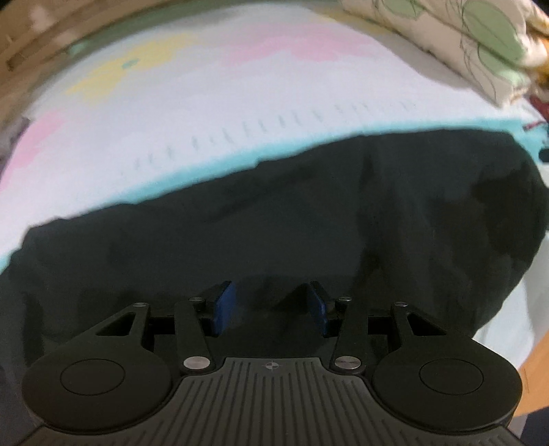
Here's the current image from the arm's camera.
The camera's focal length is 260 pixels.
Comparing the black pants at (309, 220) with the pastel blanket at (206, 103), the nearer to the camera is the black pants.
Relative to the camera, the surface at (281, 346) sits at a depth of 139 millimetres.
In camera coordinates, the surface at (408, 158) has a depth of 218 millimetres.
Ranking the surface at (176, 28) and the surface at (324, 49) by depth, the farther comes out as the surface at (176, 28).
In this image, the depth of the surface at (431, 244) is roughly 167 millimetres.
